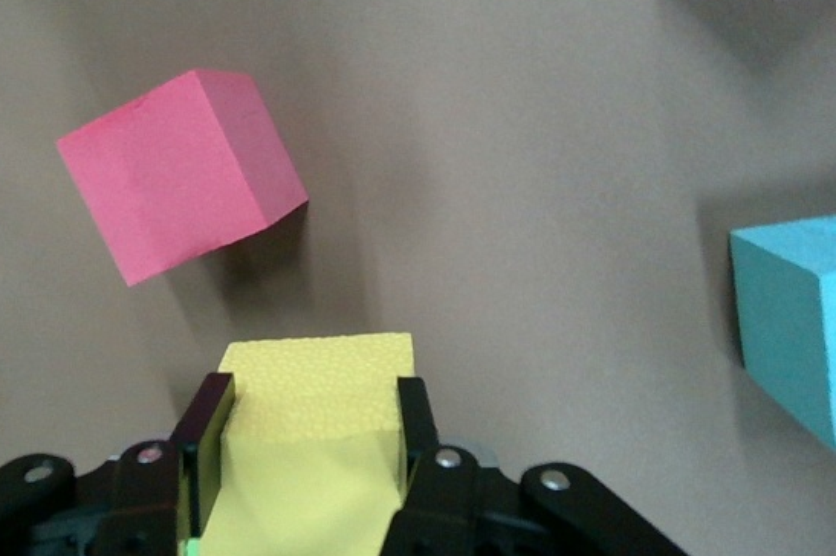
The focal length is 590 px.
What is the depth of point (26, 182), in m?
0.280
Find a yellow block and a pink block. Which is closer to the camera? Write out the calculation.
Yellow block: pixel (311, 440), depth ≈ 13.6 cm
Pink block: pixel (182, 173), depth ≈ 20.3 cm
Comparison: 13.6 < 20.3
Answer: yellow block
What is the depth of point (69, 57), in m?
0.265
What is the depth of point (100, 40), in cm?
26.2
